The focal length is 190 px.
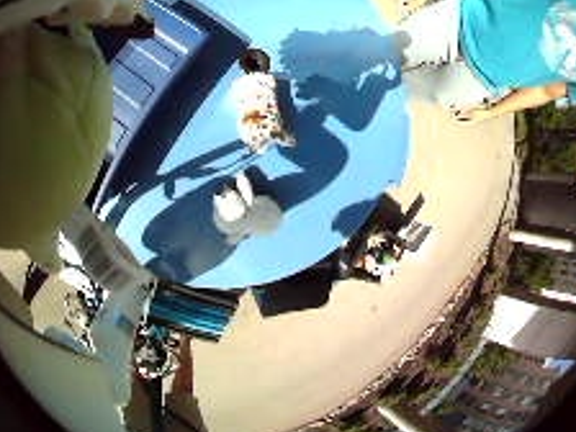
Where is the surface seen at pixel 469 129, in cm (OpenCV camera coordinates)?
(319.4, -123.8, 231.0)

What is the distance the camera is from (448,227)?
2.56 metres

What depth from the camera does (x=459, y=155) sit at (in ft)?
7.39

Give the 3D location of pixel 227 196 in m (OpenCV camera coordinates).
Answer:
(-0.115, -0.033, 0.365)

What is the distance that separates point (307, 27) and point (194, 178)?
18.53 inches

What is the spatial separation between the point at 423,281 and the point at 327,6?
3419 millimetres

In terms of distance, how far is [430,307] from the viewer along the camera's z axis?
10.447ft

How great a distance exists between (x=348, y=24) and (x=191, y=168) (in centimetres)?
59.5

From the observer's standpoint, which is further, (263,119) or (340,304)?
(340,304)

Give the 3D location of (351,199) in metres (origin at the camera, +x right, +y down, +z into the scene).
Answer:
(0.181, -0.042, 0.550)

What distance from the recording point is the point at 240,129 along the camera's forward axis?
345 mm

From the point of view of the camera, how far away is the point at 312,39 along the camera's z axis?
355 mm

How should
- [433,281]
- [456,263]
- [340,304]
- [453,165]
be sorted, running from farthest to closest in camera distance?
[456,263] > [433,281] > [453,165] > [340,304]

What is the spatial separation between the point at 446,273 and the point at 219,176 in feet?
14.01

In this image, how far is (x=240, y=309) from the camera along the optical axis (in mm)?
1489

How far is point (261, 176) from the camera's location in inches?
16.97

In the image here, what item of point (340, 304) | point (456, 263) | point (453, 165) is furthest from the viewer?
point (456, 263)

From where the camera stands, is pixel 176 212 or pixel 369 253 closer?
pixel 176 212

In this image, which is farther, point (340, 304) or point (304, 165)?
point (340, 304)

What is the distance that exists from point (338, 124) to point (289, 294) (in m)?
0.78

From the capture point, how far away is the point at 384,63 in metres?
0.45

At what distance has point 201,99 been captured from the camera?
328 millimetres

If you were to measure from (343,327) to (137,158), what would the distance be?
7.826 ft
